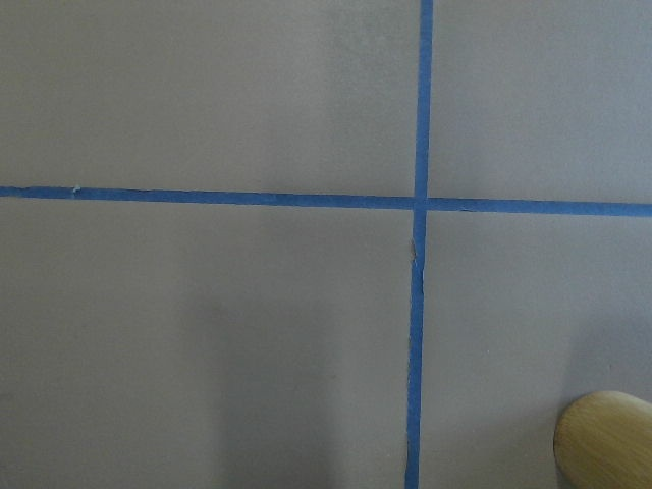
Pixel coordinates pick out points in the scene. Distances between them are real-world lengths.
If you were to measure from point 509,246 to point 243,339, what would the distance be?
0.722ft

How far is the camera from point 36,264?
0.39 metres

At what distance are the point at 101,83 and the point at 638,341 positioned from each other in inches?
18.73

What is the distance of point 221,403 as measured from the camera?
0.37m

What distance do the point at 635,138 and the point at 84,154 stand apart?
444 mm

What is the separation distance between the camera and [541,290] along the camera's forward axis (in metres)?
0.36

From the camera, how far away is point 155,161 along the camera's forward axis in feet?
1.28

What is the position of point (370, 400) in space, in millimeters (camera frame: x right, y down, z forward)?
(33, 121, 361)

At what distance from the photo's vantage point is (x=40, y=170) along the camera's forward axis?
0.40 metres

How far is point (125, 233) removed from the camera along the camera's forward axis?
38.6cm

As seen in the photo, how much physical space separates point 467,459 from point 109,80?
0.42m

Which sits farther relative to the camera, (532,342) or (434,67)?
(434,67)

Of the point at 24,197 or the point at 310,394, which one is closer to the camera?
the point at 310,394

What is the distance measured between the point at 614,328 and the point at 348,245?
21.0cm

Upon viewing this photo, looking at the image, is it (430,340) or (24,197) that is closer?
(430,340)

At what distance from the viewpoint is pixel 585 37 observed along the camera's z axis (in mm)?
374

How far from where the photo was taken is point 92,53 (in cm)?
40.2

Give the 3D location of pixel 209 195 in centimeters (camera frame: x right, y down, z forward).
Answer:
(-9.6, -3.9, 38.4)

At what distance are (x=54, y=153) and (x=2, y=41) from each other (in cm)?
11.5

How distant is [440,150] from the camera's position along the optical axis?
374mm

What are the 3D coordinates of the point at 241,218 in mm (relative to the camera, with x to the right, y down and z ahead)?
(-69, -20, 381)
